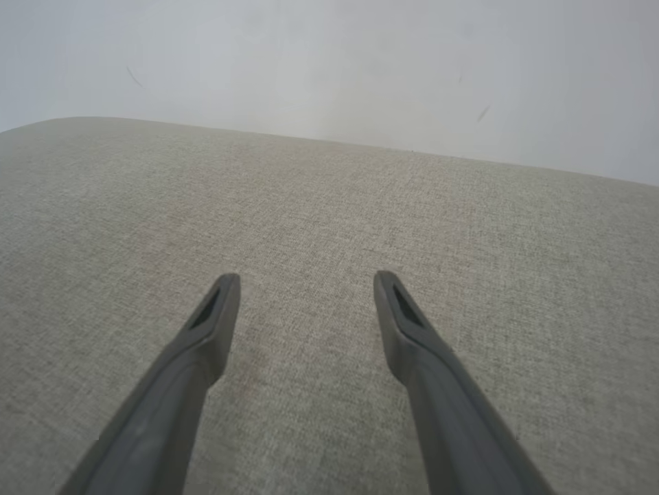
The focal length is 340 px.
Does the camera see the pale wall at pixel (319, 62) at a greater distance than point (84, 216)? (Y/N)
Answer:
Y
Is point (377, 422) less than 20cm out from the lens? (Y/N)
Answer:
Y
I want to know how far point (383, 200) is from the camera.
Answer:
I'd say 20.2cm.
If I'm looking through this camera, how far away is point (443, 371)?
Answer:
Somewhere near 7.2cm.
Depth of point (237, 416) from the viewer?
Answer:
Looks like 10.3cm.
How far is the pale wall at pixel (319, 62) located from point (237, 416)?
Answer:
My estimate is 45.0cm.
